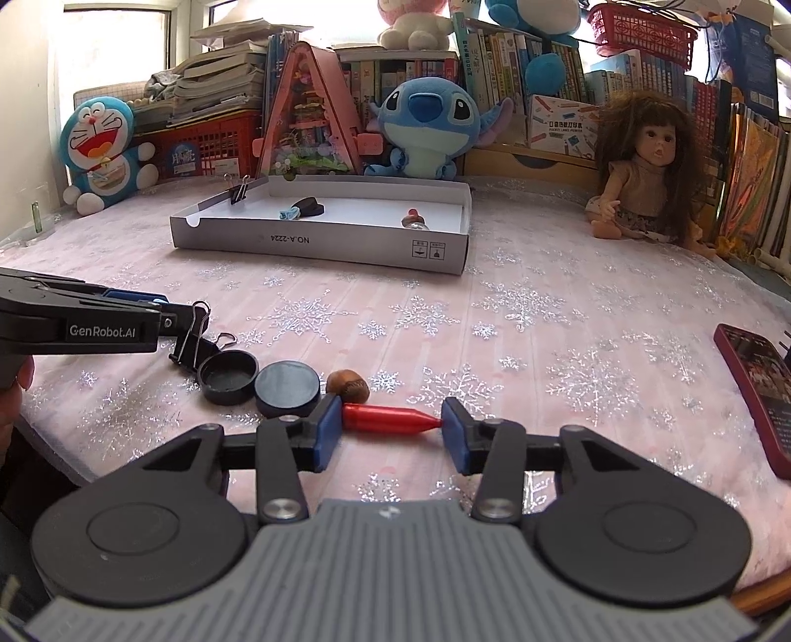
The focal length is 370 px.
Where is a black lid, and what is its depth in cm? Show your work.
Position in the image: (287, 387)
Opposite edges: (254, 390), (320, 387)
Size in pixels = sqrt((320 - 254)^2 + (390 - 387)^2) = 66 px
Real size ≈ 3.2 cm
Depth = focal length * real size / size in pixels = 370 * 3.2 / 66 = 17.9 cm
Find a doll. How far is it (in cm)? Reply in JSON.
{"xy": [642, 182], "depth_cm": 41.7}
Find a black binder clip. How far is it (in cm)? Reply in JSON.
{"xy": [195, 341], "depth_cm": 18.4}
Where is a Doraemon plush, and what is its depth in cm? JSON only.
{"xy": [101, 153], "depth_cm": 51.4}
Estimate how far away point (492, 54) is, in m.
0.521
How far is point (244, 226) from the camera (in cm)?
31.6
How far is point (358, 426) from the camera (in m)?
0.157
